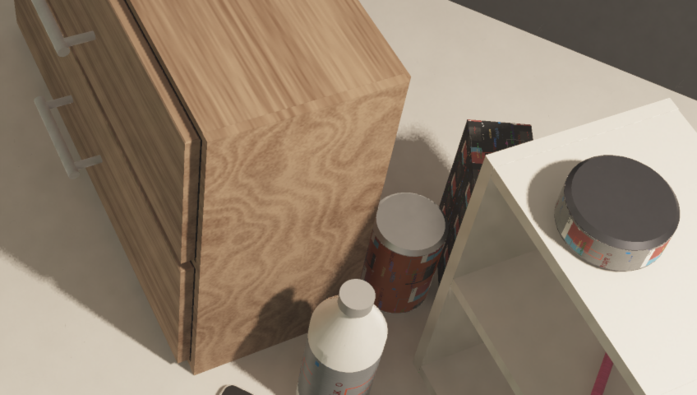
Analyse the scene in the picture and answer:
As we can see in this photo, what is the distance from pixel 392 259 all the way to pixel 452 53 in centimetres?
39.1

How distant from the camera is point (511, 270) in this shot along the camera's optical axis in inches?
40.35

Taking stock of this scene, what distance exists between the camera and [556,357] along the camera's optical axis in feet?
3.208

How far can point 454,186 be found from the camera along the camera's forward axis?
116.0cm

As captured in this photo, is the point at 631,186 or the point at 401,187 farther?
the point at 401,187

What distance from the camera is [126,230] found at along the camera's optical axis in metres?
1.128

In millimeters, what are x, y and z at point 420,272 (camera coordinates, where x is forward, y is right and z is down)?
(1122, 68, 71)

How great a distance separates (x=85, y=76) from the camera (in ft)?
3.590

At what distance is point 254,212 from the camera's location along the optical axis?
36.95 inches

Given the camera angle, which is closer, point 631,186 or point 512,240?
point 631,186

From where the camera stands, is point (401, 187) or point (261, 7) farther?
point (401, 187)

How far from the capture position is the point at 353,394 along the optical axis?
105.0cm

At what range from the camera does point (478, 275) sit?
1017 millimetres

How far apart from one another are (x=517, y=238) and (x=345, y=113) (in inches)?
8.24

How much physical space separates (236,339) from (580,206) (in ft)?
1.290

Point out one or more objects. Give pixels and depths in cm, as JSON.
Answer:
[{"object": "bottle", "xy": [343, 343], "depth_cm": 99.2}]

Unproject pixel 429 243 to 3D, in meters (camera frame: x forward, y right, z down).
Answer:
(1.101, 0.075, 0.042)

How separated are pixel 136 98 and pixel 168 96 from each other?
2.87 inches
